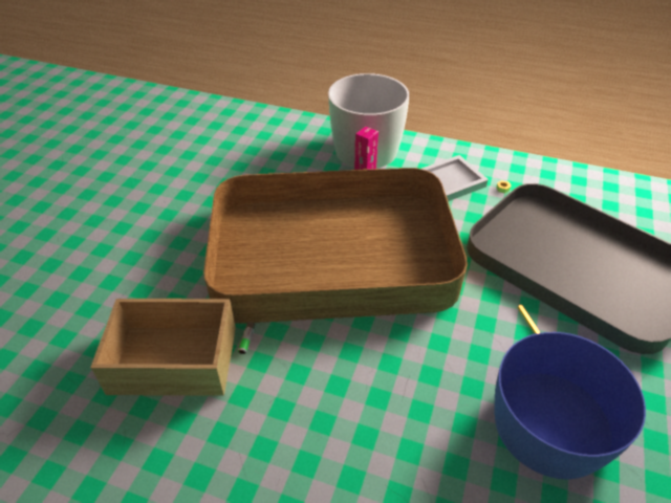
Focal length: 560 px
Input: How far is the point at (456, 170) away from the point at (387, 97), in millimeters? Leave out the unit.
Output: 176
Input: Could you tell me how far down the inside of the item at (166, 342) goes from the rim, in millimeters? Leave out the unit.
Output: 52
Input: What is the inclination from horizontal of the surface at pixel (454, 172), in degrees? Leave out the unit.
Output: 0
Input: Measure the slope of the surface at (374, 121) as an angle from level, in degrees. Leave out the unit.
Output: 89
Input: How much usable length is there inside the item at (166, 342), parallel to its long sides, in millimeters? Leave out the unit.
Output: 129
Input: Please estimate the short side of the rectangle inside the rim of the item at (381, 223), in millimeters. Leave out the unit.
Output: 238
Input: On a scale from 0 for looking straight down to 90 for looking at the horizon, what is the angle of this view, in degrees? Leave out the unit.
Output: 45
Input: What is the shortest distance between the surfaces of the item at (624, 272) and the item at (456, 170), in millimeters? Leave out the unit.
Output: 49
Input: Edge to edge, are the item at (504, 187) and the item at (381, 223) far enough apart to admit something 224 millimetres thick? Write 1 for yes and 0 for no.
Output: 0
